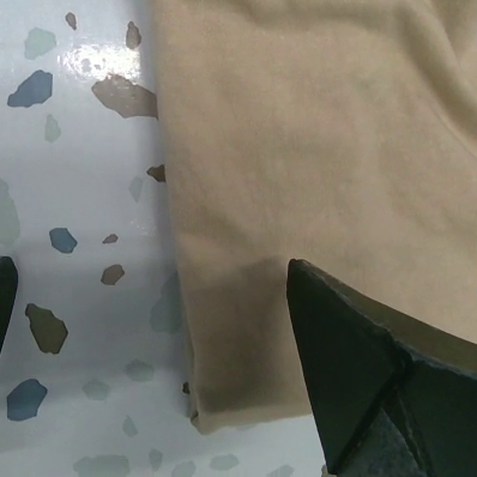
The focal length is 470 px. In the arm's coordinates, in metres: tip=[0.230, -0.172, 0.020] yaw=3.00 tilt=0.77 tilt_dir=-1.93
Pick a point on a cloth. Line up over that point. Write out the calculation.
Cloth: at (352, 50)
Spot straight below the gripper: (143, 260)
Error right in the image: about 0.075 m
Error up in the image: about 0.074 m
Image right, in the arm's axes = (cos(yaw), sin(yaw)) = (cos(3.00), sin(3.00)) = (-0.990, 0.141)
Image up, in the arm's axes = (-sin(yaw), cos(yaw)) = (-0.141, -0.990)
Move = error right * image right + error up * image up = 0.075 * (-0.990, 0.141) + 0.074 * (-0.141, -0.990) = (-0.085, -0.063) m
Target = tip + move = (0.230, -0.172) + (-0.085, -0.063) = (0.145, -0.235) m
Distance to move = sqrt((-0.085)^2 + (-0.063)^2) = 0.106 m
Lined up to begin with (within 0.02 m)? 0.106 >= 0.02, so no
